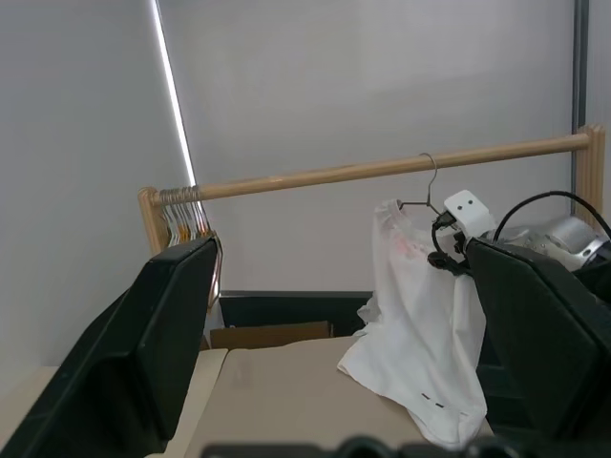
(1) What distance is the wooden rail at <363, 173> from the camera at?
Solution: 30.0 inches
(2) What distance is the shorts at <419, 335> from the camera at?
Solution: 23.7 inches
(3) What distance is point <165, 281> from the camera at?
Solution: 2.8 inches
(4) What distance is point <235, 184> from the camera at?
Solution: 31.5 inches
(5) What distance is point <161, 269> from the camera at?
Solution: 3.0 inches
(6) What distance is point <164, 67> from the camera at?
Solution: 56.6 inches
